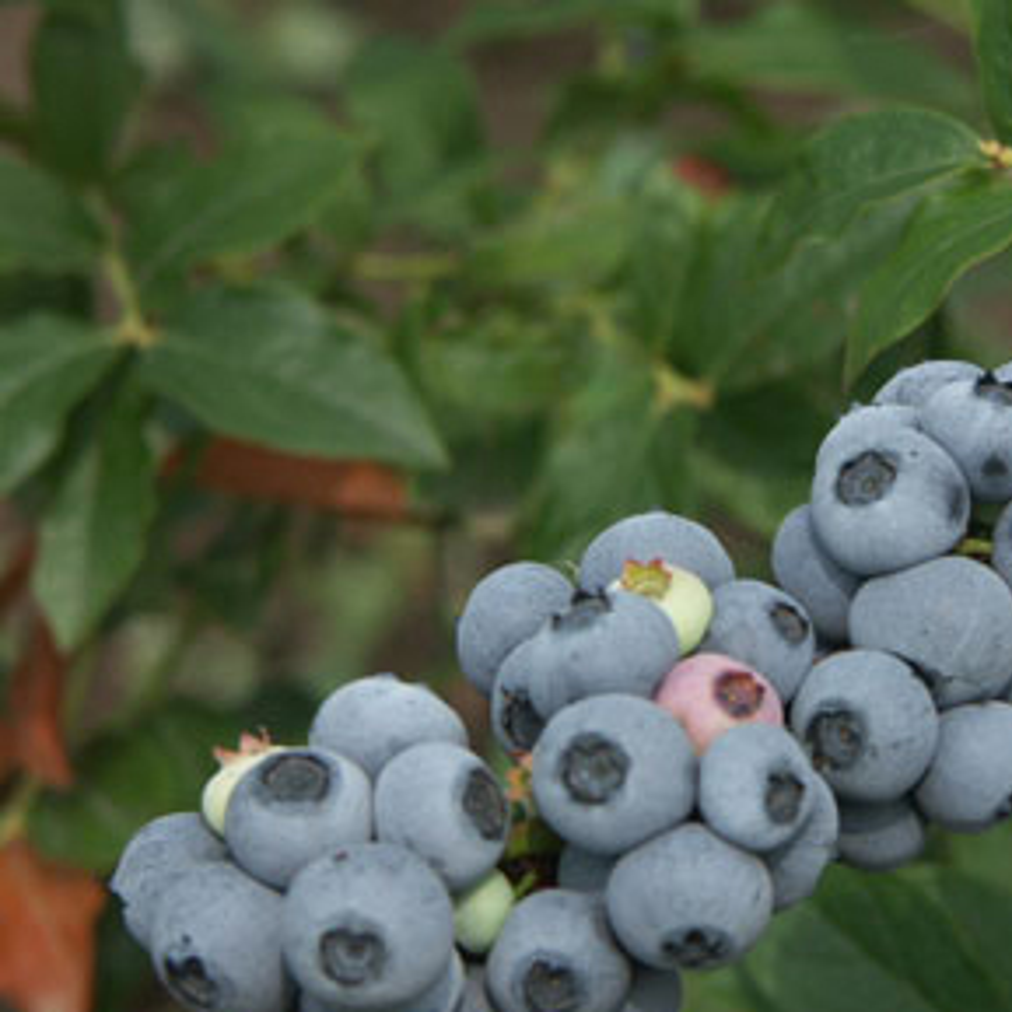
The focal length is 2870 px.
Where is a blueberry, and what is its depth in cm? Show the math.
Pixel: (593, 653)
Endpoints: (502, 681), (674, 625)
Apparent size = sqrt((674 - 502)^2 + (681 - 625)^2) = 181 px
True size: about 1.6 cm
Distance = focal length * true size / apparent size = 2870 * 1.6 / 181 = 25.4 cm
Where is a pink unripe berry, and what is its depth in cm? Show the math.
Pixel: (716, 698)
Endpoints: (656, 695), (782, 705)
Apparent size = sqrt((782 - 656)^2 + (705 - 695)^2) = 126 px
True size: about 1.1 cm
Distance = focal length * true size / apparent size = 2870 * 1.1 / 126 = 25.1 cm
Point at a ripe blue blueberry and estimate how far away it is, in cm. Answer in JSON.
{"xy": [943, 628], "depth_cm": 25.5}
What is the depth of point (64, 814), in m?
0.47
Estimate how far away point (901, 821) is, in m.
0.27
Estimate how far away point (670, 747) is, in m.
0.25
